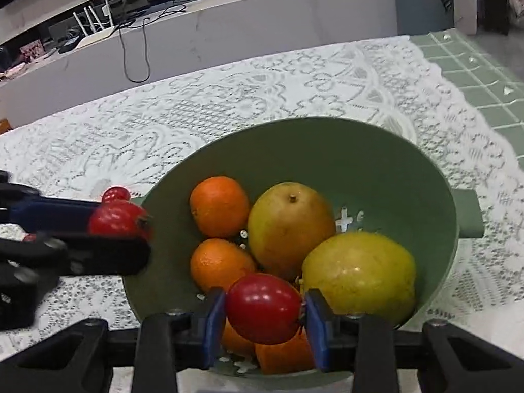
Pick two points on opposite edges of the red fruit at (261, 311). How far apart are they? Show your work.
Real span ~ 2.7 cm
Endpoints: (259, 344), (265, 274)
Span in the image = sqrt((265 - 259)**2 + (344 - 274)**2) = 70 px
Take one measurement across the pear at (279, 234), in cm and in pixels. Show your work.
Real span ~ 5.9 cm
Endpoints: (257, 260), (317, 192)
Span in the image = sqrt((317 - 257)**2 + (260 - 192)**2) = 91 px
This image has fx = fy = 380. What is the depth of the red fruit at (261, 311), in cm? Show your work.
Depth = focal length * real span / span in the image = 380 * 2.7 / 70 = 14.7 cm
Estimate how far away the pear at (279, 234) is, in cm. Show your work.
Depth = focal length * real span / span in the image = 380 * 5.9 / 91 = 24.6 cm
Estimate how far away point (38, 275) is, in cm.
10.9
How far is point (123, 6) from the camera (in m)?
1.614
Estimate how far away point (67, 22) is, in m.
1.645
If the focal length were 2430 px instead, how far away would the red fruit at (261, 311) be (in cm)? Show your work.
Depth = focal length * real span / span in the image = 2430 * 2.7 / 70 = 93.7 cm
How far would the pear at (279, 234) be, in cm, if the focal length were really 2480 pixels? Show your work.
Depth = focal length * real span / span in the image = 2480 * 5.9 / 91 = 160.8 cm
